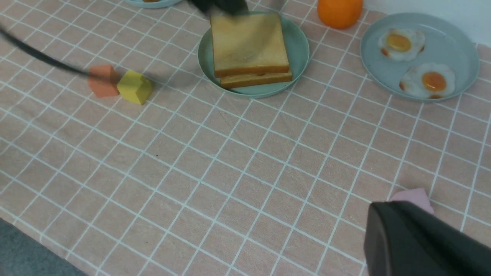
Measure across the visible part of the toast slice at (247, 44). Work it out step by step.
Physical size ≈ 11.3 cm
Edge pixels: (212, 47), (284, 41)
Size in pixels = √((284 - 212)² + (47 - 41)²) = 72 px
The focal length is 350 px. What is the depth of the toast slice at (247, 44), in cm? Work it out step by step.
Depth = focal length × physical size / size in pixels = 350 × 11.3 / 72 = 54.9 cm
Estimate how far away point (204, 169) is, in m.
0.503
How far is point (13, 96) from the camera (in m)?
0.575
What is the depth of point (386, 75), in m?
0.570
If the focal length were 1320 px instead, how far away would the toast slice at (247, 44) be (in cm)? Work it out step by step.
Depth = focal length × physical size / size in pixels = 1320 × 11.3 / 72 = 207.2 cm
